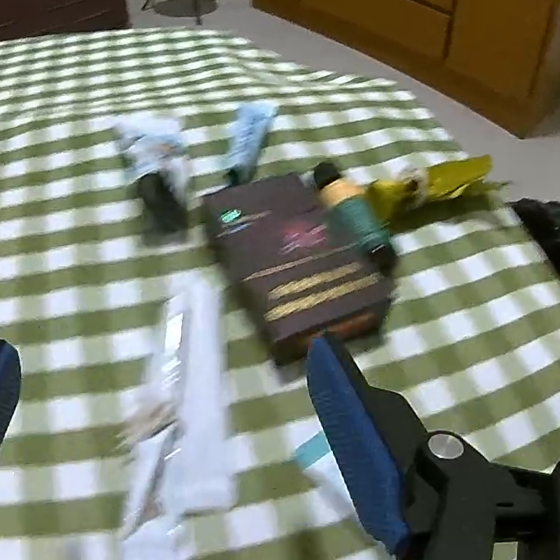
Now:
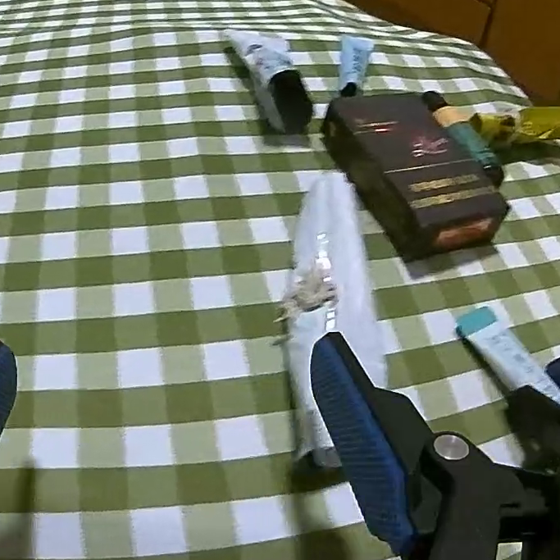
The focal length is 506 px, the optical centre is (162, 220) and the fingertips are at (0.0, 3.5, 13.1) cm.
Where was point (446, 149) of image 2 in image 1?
[324, 237]
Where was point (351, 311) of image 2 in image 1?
[196, 432]
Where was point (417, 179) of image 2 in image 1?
[281, 282]
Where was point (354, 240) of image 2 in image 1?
[210, 353]
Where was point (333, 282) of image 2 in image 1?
[175, 406]
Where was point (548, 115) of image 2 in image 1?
[462, 168]
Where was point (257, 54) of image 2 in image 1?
[137, 147]
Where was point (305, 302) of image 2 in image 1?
[139, 432]
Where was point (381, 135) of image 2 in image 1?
[247, 233]
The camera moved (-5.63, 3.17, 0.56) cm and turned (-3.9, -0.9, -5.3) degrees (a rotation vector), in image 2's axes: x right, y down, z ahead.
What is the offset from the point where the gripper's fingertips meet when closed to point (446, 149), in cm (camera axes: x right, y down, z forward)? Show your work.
Match in image 1: (324, 237)
Lens distortion: too large to triangulate
Estimated depth ≈ 20.1 cm
Right of the camera ≈ 12.8 cm
Down from the camera ≈ -3.2 cm
From the fingertips = (right, down, depth) - fingertips = (12.8, -3.2, 20.1) - (0.0, 3.5, 13.1) = (12.8, -6.7, 7.0) cm
Would closing now pinch that exact spot? no
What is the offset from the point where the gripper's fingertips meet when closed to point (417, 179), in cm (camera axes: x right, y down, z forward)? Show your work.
Match in image 1: (281, 282)
Lens distortion: too large to triangulate
Estimated depth ≈ 18.6 cm
Right of the camera ≈ 10.4 cm
Down from the camera ≈ -1.6 cm
From the fingertips = (right, down, depth) - fingertips = (10.4, -1.6, 18.6) - (0.0, 3.5, 13.1) = (10.4, -5.1, 5.5) cm
Would closing now pinch that exact spot? no
